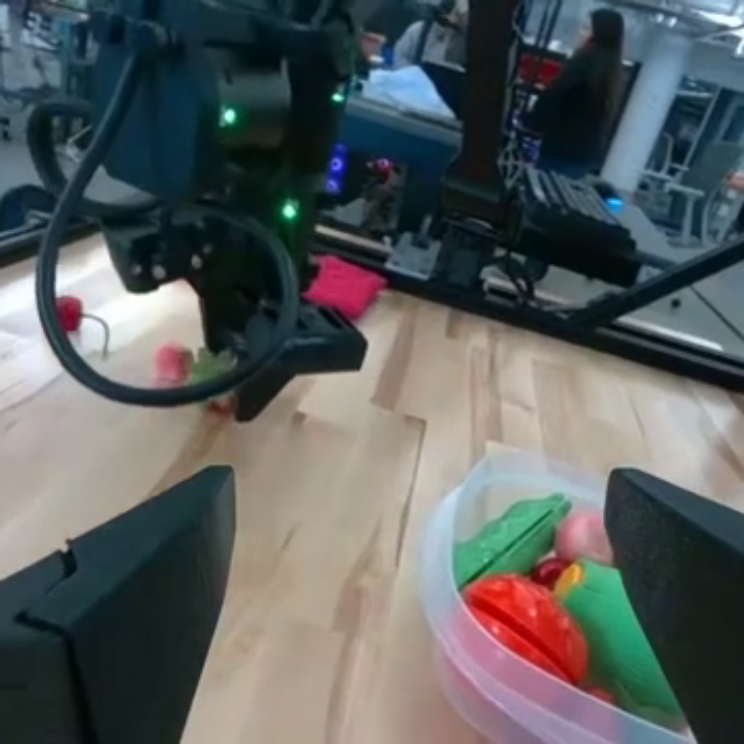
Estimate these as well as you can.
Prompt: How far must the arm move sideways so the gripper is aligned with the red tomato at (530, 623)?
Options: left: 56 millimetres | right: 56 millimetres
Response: right: 56 millimetres

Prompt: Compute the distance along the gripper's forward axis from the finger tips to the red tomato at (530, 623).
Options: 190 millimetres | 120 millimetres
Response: 120 millimetres

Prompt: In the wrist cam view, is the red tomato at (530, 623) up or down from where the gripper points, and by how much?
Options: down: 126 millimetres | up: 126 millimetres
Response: down: 126 millimetres

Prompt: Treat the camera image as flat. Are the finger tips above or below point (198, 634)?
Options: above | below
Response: above

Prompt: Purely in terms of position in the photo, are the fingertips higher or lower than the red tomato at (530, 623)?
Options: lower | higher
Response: higher

